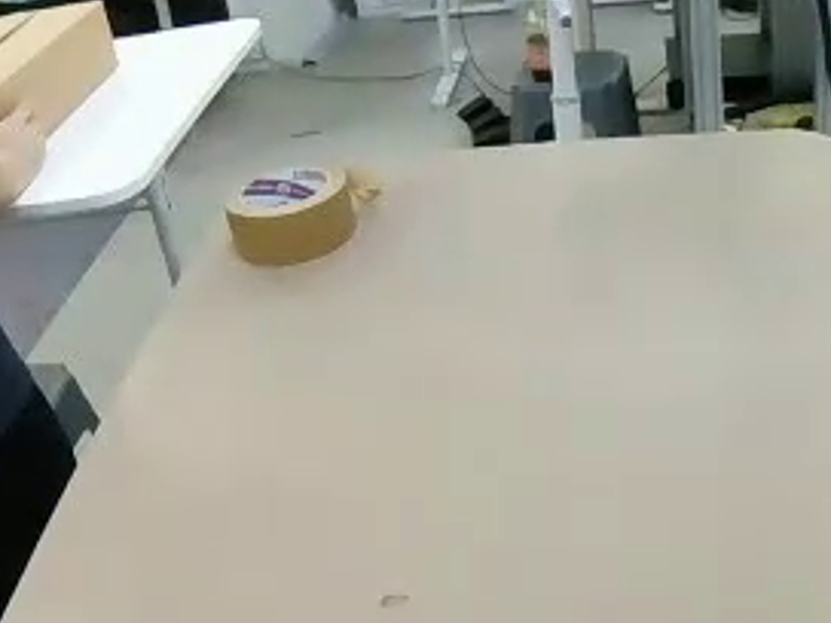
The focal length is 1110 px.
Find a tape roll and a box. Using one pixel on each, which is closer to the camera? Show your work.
Tape roll: at (294, 215), depth ≈ 89.8 cm
Box: at (44, 59), depth ≈ 128.9 cm
Compare the depths: 89.8 < 128.9
Closer to the camera: tape roll
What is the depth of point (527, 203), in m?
0.961
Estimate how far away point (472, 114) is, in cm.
354.8
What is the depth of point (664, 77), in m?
3.688
